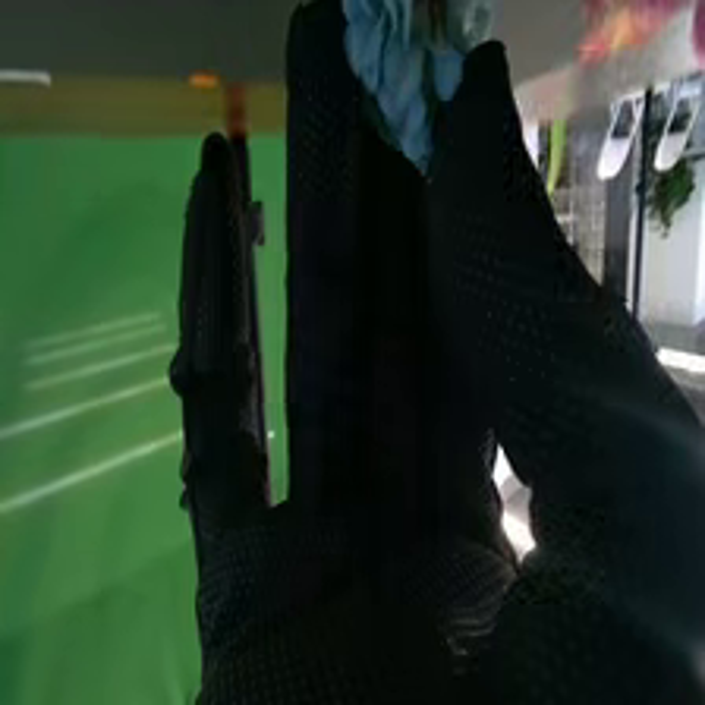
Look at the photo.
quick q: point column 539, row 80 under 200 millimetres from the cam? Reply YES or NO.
NO

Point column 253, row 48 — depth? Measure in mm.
Roughly 217 millimetres from the viewpoint.

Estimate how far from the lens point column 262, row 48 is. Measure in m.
It's 0.219 metres away.

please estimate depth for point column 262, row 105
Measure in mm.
I'd say 315 millimetres.

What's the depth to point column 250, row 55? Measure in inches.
8.8 inches or so.

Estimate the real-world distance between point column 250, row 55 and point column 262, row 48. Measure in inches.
Around 0.4 inches, point to point.

